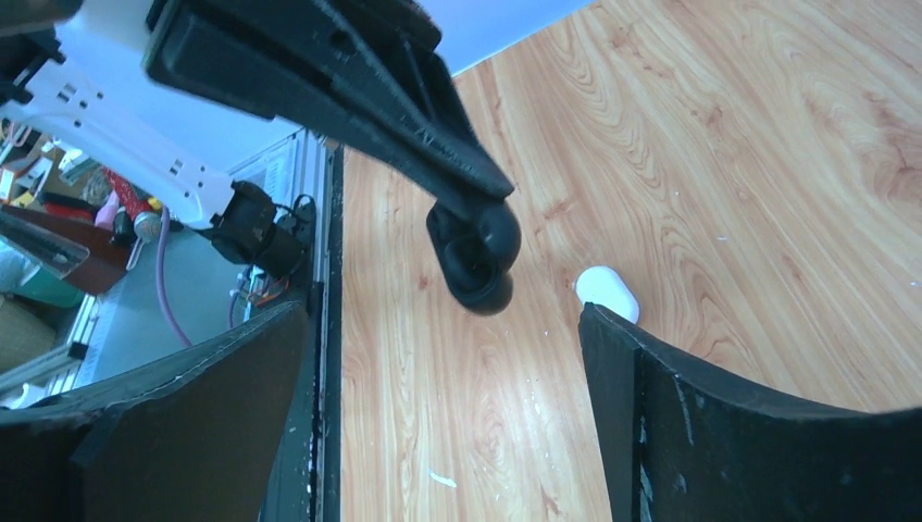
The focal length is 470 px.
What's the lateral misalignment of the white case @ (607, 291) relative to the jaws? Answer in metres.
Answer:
Around 0.14 m right.
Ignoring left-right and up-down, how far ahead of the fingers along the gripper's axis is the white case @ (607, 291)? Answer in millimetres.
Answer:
Around 155 mm to go.
